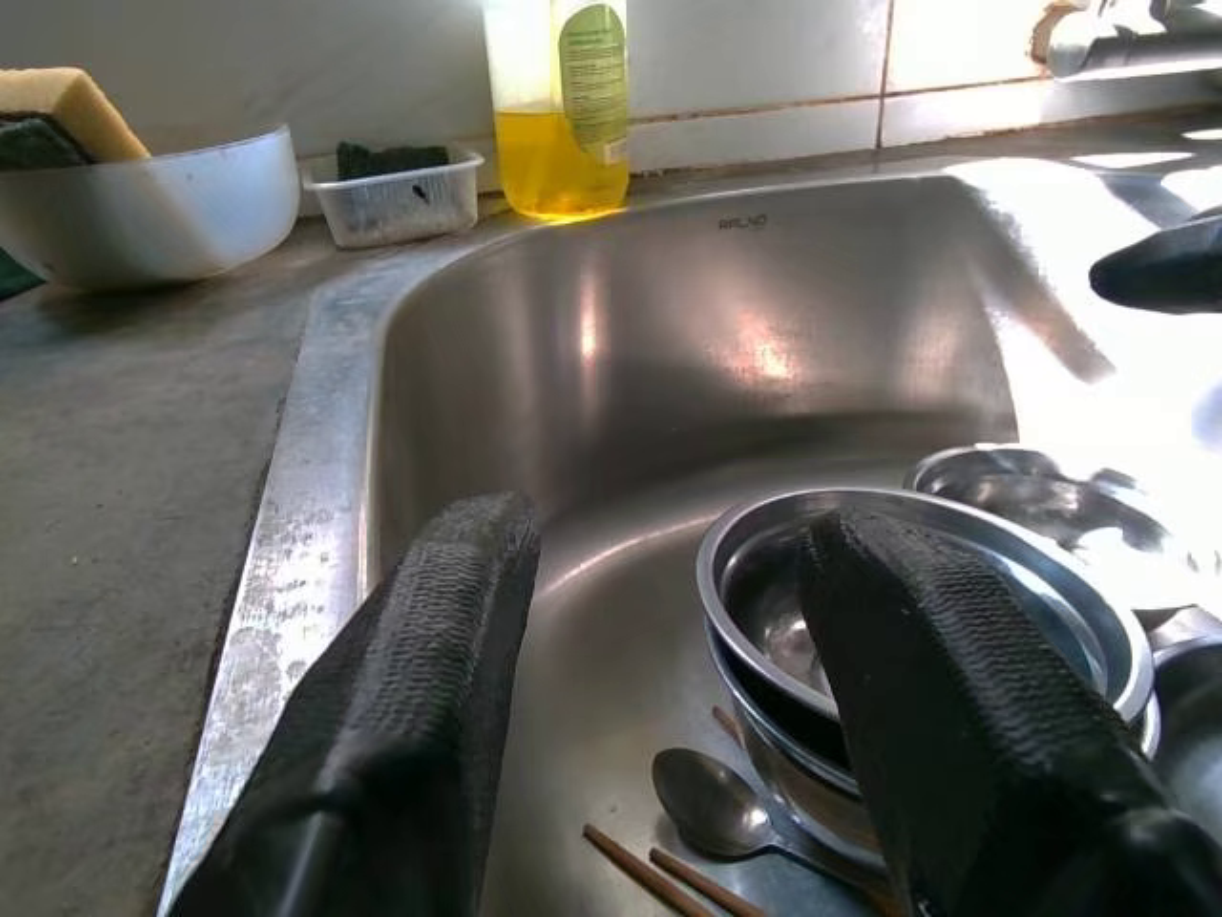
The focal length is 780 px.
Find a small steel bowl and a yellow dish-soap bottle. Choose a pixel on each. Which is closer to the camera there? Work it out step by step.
Small steel bowl: at (749, 549), depth: about 33.2 cm
Yellow dish-soap bottle: at (558, 52), depth: about 37.2 cm
Compare the depths: 33.2 < 37.2
Answer: small steel bowl
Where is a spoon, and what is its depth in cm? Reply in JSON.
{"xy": [715, 810], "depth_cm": 31.9}
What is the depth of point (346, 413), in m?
0.222
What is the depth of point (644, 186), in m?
0.460
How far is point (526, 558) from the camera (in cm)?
9.5
